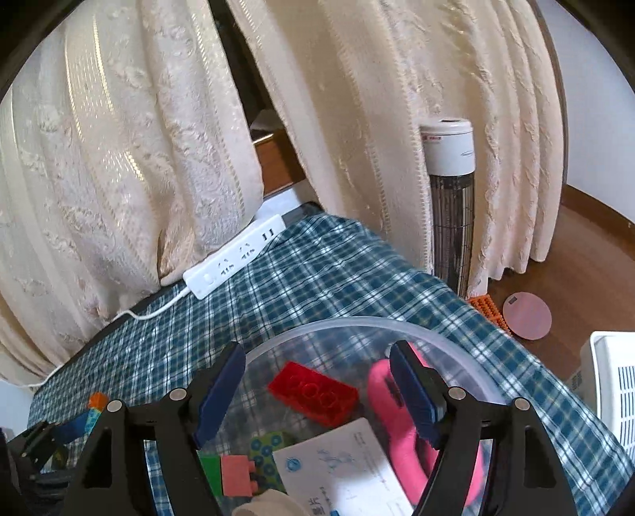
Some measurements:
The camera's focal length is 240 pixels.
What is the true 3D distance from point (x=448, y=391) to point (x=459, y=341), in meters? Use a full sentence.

The real-world distance between point (x=448, y=391) and point (x=459, y=341) is approximately 0.123 meters.

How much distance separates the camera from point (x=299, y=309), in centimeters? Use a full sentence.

From the viewpoint of this photo, point (x=299, y=309) is 26.7 centimeters away.

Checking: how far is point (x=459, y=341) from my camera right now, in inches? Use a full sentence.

The camera is separated from point (x=459, y=341) by 6.8 inches.

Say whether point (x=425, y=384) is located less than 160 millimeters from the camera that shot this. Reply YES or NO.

YES

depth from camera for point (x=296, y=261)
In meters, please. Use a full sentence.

The depth of point (x=296, y=261) is 0.342 meters.

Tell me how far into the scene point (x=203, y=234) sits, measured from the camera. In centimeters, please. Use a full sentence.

Point (x=203, y=234) lies at roughly 30.2 centimeters from the camera.

